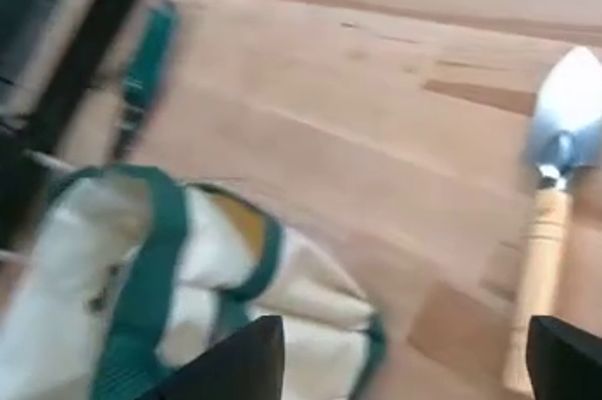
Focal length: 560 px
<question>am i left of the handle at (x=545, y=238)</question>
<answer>Yes.</answer>
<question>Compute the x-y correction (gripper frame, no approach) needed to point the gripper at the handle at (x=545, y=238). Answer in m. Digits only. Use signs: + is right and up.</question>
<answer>0.073, -0.035</answer>
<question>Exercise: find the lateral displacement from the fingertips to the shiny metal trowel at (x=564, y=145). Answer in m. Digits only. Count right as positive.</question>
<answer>0.086</answer>
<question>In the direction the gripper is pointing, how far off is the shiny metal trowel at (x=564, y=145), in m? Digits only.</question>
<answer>0.172</answer>
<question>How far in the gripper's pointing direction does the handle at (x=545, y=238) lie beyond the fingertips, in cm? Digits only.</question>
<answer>14.6</answer>
